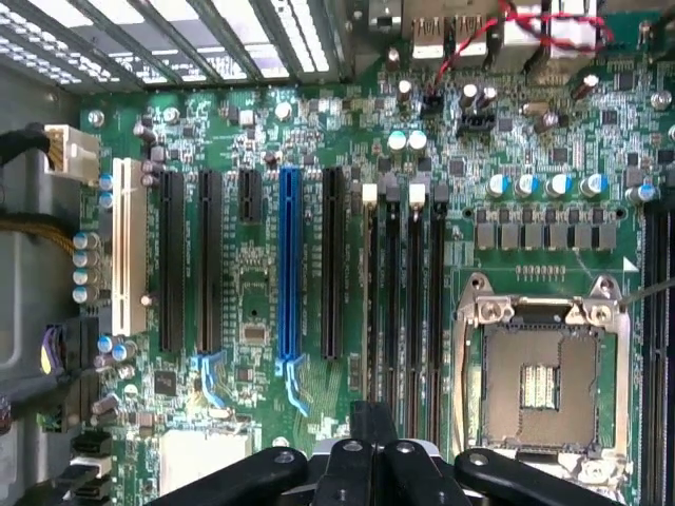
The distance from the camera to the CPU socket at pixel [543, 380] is 18.9 centimeters.
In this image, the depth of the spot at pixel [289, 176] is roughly 19.7 centimeters.
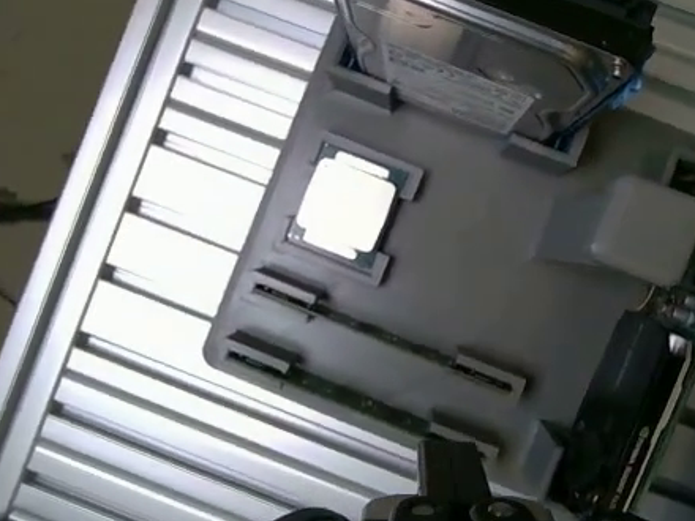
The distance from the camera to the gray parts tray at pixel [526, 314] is 32.0 centimeters.
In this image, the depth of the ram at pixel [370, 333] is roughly 31.6 centimeters.
